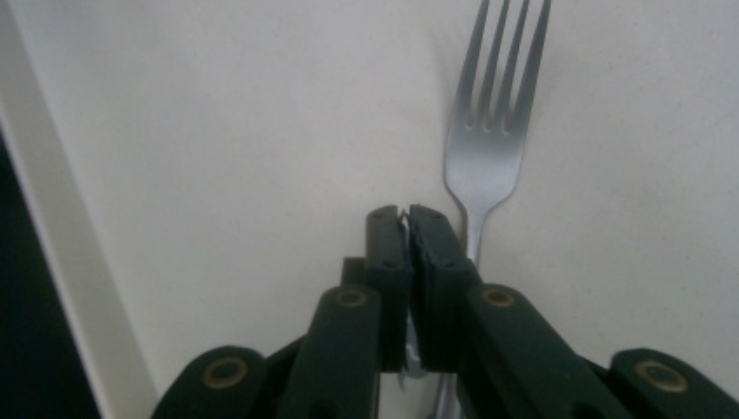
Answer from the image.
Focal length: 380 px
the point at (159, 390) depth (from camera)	12.0 cm
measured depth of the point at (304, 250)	12.2 cm
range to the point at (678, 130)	11.6 cm
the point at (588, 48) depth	12.3 cm
